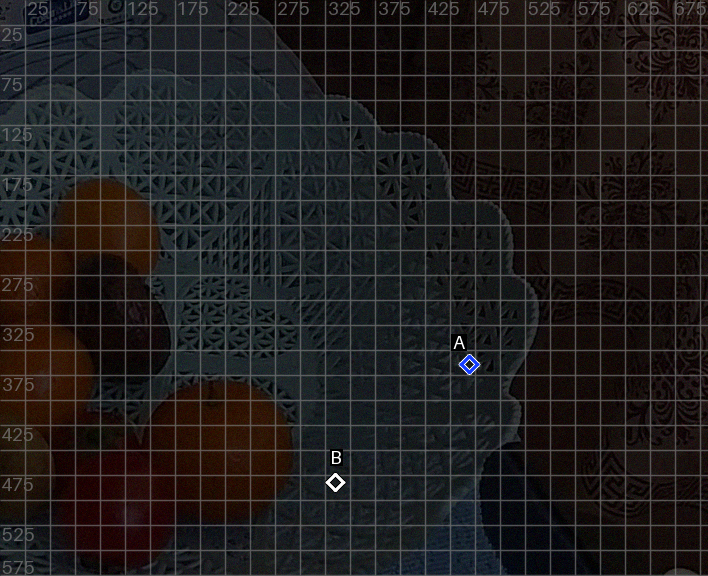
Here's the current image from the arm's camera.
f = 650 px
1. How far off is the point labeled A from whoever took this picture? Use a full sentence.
Judging by eye, the point labeled A is 18.4 cm from the camera.
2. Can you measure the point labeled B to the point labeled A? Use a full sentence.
Going straight from the point labeled B to the point labeled A covers 5.0 cm.
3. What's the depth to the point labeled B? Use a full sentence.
The point labeled B is at a depth of 17.4 cm.
